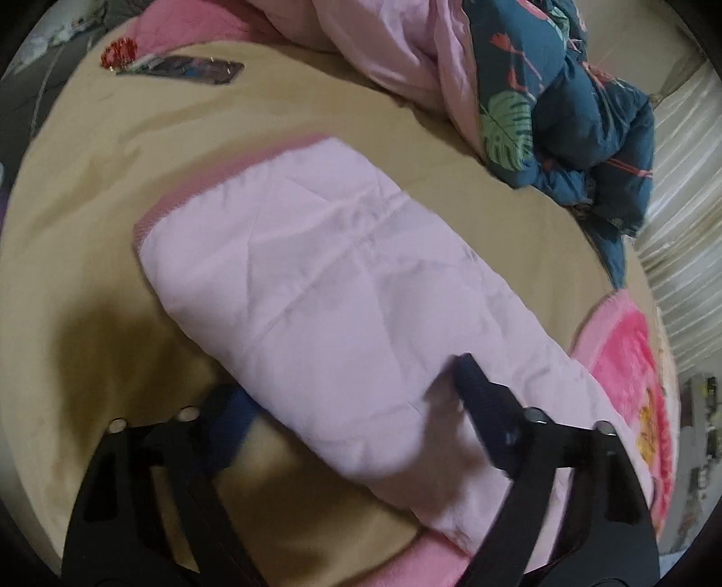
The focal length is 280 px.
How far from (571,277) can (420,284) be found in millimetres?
316

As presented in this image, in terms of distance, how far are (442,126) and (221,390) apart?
397 mm

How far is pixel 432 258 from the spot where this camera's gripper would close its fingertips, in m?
0.06

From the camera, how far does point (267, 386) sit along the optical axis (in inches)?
3.31

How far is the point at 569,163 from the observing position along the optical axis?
365 mm

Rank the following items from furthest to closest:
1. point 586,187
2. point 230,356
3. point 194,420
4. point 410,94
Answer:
1. point 586,187
2. point 410,94
3. point 230,356
4. point 194,420

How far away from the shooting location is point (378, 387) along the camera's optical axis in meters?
0.09

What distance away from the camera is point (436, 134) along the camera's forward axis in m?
0.31

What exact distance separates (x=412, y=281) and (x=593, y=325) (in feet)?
1.05

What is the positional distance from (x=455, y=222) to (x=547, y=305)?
13.5 centimetres

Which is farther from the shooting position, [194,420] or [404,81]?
[404,81]

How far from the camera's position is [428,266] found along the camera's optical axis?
13.5 centimetres

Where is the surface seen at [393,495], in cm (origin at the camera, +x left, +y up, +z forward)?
(-1.2, -7.8, 8.3)

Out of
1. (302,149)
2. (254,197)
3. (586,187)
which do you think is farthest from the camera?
(586,187)

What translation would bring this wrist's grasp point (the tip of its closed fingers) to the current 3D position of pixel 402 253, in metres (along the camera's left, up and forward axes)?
(-0.020, 0.052, 0.004)

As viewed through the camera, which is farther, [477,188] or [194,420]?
[477,188]

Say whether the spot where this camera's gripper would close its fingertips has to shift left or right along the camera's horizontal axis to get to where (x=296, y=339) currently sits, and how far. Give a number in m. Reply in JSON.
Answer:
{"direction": "left", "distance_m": 0.022}

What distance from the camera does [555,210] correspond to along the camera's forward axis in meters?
0.39

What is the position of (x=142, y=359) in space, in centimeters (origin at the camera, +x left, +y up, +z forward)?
(9.2, -3.0, 8.8)

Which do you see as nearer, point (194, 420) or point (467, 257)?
point (194, 420)

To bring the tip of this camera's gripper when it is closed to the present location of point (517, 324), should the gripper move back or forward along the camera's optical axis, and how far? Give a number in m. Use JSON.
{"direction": "forward", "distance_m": 0.021}

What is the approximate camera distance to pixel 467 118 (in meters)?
0.28

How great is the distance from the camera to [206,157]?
0.14 m

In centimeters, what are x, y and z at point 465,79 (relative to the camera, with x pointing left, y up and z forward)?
(-12.6, 25.1, 24.9)

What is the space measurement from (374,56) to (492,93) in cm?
15.6

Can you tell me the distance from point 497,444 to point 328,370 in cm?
6.1

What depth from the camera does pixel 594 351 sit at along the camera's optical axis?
0.801ft
